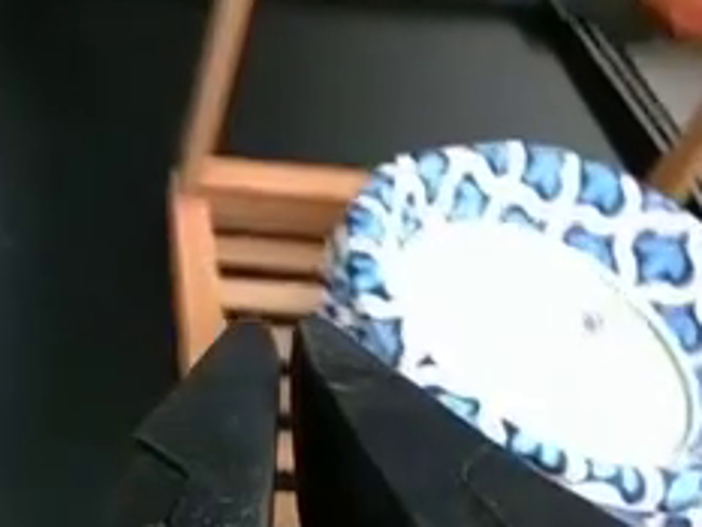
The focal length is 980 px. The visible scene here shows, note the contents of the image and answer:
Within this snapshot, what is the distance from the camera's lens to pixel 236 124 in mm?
542

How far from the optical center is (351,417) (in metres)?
0.08

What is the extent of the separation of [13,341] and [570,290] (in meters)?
0.25

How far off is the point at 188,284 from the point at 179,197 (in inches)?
2.32

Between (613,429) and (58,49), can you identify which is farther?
(58,49)

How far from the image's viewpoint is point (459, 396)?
0.35 m

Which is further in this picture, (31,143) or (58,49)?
(58,49)

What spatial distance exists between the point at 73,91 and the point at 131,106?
3.3 centimetres

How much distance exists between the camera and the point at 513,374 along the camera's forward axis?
431mm

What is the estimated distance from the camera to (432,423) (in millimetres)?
82

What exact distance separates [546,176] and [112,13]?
291 millimetres

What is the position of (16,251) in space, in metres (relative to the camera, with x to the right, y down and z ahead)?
(-0.151, -0.005, 0.427)

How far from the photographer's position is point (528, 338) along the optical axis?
1.463 ft

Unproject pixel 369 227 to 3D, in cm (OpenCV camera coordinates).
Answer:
(0.6, -1.5, 40.2)

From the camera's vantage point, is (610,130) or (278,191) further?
(610,130)

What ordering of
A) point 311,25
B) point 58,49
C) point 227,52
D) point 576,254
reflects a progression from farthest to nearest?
point 311,25
point 58,49
point 576,254
point 227,52

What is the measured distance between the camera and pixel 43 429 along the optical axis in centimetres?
36.7

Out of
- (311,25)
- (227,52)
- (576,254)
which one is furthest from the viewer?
(311,25)

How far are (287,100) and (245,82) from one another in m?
0.03

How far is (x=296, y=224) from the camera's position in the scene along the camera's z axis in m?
0.49

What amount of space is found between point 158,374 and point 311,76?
0.26 meters

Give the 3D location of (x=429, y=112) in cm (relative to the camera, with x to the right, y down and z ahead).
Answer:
(4.5, -9.2, 60.7)

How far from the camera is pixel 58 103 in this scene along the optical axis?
1.679ft
